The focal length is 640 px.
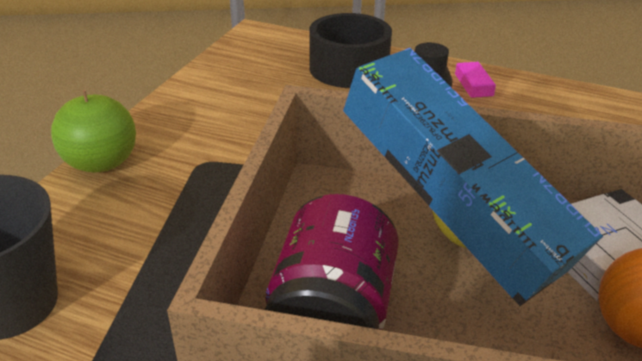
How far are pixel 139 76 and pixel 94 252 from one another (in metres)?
1.832

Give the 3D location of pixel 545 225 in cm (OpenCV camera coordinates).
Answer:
(13.2, 2.6, 37.9)

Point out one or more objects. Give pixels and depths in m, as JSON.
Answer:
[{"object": "block", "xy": [475, 79], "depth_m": 0.690}, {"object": "box", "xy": [469, 175], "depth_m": 0.392}, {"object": "cup", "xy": [3, 278], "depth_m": 0.389}, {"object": "jar", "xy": [336, 263], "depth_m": 0.377}]

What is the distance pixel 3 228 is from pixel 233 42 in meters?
0.410

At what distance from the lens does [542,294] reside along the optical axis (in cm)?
46.1

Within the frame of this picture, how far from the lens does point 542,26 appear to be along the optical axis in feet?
8.508

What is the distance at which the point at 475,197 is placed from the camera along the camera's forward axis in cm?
38.7

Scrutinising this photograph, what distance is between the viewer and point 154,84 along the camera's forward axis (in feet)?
7.136

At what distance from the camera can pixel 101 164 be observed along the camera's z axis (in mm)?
550

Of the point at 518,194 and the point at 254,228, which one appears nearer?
the point at 518,194

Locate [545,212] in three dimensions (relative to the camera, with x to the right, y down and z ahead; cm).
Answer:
(13.5, 1.9, 38.5)

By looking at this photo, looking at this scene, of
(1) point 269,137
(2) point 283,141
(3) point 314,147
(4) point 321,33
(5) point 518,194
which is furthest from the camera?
(4) point 321,33

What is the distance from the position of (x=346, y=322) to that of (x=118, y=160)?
28.6 cm

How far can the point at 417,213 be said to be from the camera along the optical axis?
53.1 centimetres

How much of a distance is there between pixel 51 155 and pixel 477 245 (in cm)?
168.3

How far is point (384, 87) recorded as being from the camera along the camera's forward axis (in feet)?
1.396

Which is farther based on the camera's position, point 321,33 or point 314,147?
point 321,33

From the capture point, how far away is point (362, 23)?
2.442 ft
